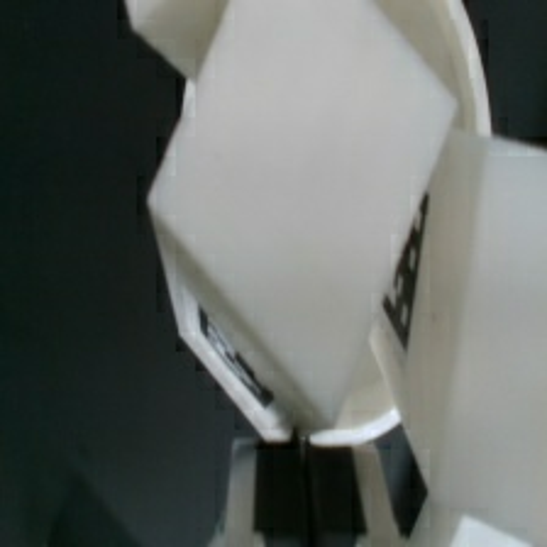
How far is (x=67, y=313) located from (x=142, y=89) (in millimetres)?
76

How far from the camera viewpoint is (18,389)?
206mm

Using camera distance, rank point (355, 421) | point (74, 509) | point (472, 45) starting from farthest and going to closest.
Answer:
point (74, 509) → point (355, 421) → point (472, 45)

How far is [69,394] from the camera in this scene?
19.8cm

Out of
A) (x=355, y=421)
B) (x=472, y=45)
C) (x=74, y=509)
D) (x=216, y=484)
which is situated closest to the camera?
(x=472, y=45)

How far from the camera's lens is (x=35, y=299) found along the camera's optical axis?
0.644 ft

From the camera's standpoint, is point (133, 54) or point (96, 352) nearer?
point (133, 54)

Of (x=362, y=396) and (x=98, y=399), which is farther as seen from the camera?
(x=98, y=399)

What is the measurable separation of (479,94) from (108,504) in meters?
0.20

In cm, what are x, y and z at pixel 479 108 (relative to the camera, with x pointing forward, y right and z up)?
(12.9, 6.7, 3.0)

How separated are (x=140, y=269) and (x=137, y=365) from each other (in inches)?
1.06

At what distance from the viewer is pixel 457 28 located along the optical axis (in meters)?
0.12

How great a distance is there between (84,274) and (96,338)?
0.060 ft

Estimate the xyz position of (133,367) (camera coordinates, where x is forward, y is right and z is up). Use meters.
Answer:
(0.188, -0.070, -0.027)

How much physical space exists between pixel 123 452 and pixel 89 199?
0.238 feet

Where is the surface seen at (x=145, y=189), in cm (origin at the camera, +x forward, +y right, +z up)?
(17.5, -6.0, 2.0)

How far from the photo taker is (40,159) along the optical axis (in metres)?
0.19

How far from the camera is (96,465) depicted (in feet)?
0.65

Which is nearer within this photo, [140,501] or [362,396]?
[362,396]

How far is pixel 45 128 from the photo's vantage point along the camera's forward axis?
18.4cm

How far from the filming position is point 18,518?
0.22 m

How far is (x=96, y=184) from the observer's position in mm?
181

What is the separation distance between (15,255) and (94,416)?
0.199ft
